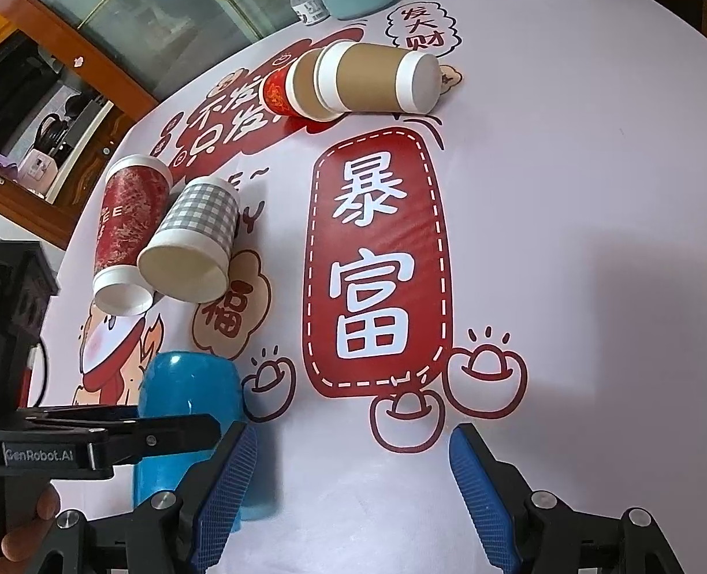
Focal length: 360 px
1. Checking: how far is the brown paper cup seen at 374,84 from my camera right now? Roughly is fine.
Approx. 24cm.
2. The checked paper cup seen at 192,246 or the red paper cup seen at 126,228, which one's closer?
The checked paper cup.
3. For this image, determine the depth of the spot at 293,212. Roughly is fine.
Approx. 27cm.
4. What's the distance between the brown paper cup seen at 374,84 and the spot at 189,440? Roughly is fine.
Approx. 26cm.
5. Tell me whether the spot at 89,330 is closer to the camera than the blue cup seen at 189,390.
No.
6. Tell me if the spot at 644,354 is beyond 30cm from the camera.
No.
